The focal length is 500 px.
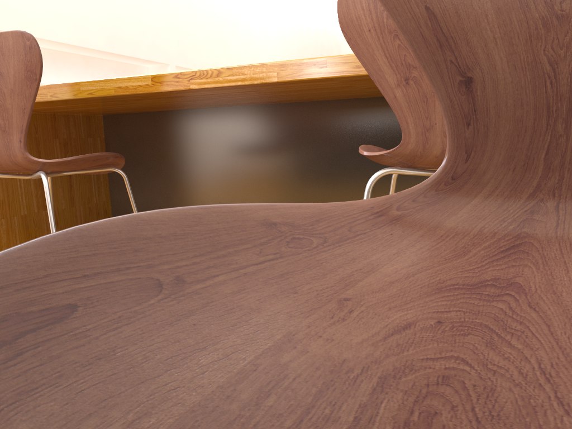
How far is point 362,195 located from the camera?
1.90 meters

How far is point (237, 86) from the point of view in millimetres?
1263

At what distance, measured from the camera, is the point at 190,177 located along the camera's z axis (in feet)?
7.13

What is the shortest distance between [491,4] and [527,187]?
9cm

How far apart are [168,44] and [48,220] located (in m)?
2.53

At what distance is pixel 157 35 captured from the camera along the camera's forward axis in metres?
3.96

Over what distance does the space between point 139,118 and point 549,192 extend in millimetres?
2171

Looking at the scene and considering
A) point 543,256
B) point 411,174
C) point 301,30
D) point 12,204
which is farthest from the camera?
point 301,30

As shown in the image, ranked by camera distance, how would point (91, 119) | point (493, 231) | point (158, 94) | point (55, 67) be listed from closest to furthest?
point (493, 231) → point (158, 94) → point (91, 119) → point (55, 67)

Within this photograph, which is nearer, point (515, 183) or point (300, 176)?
point (515, 183)

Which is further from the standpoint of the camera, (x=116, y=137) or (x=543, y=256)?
(x=116, y=137)

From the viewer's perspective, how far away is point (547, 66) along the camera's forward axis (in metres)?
0.24

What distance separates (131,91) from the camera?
135 cm

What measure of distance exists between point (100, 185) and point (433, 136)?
183 cm

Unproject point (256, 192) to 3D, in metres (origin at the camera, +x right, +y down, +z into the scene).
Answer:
(-0.12, -0.09, 2.07)

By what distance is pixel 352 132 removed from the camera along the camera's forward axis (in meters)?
1.88

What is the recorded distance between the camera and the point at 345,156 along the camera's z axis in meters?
1.90

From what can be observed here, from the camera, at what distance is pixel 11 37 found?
44.8 inches

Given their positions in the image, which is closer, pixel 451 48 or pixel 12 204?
pixel 451 48

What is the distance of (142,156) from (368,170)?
103 cm

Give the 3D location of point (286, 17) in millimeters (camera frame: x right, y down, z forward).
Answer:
(11, -2600, 6541)

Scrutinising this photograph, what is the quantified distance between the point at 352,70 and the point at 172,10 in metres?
3.50

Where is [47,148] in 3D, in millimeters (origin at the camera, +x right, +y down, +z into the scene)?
(-964, -266, 2004)
